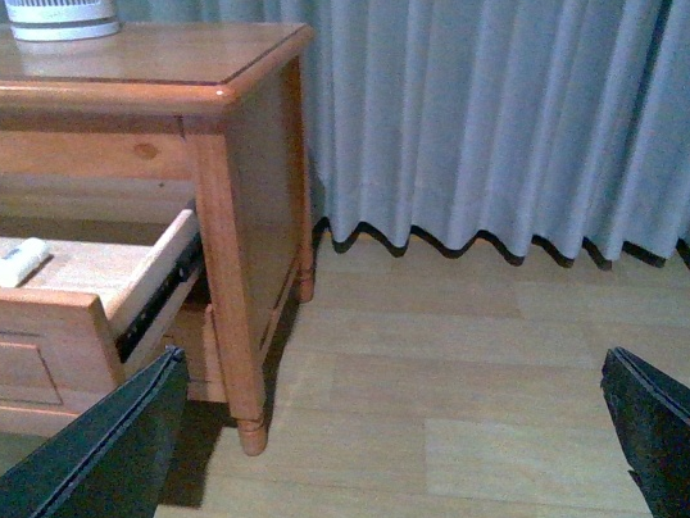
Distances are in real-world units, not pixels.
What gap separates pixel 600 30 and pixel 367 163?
0.48 metres

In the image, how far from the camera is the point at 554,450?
28.05 inches

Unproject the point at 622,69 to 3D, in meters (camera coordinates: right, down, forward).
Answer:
(0.485, -0.330, 0.874)

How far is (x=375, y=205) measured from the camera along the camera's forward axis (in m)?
1.11

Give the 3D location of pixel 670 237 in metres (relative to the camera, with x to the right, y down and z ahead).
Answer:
(0.683, -0.044, 1.056)

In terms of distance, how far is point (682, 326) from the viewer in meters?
0.95

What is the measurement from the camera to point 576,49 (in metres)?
0.88

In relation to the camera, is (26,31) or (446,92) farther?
(446,92)

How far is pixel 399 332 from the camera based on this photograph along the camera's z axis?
93.2cm

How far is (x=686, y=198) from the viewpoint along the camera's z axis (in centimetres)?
100.5

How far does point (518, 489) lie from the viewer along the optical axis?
66.1 centimetres

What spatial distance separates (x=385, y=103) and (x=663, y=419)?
0.95 m

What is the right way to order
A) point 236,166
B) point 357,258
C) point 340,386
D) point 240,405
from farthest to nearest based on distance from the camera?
point 357,258, point 340,386, point 240,405, point 236,166

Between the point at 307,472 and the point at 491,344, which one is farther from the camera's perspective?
the point at 491,344

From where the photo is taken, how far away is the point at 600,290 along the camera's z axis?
104.9cm

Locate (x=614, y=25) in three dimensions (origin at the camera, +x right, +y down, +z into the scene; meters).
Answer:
(0.467, -0.405, 0.865)

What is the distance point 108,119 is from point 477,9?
0.70 m

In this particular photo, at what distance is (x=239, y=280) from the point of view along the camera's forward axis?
515 mm

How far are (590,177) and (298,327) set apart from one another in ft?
2.09

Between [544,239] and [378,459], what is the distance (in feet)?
2.43

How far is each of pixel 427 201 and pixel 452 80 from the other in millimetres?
261

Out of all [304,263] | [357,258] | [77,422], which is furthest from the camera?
[357,258]

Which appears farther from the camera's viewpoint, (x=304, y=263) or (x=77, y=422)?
(x=304, y=263)
